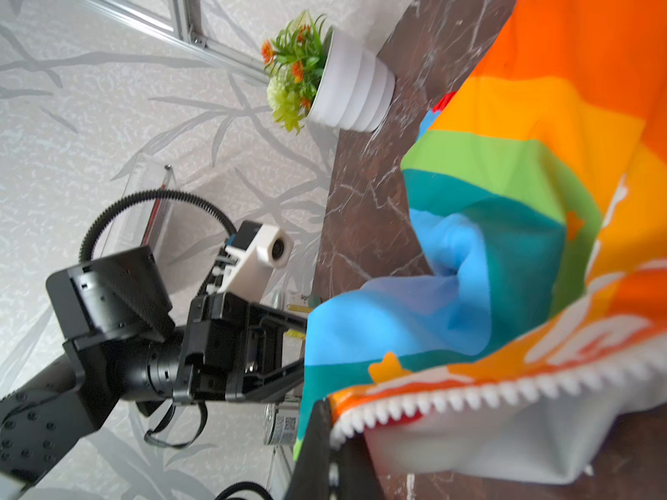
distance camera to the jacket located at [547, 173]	159 millimetres
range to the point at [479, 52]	277 millimetres
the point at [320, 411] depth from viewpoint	84 millimetres
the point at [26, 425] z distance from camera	192 millimetres
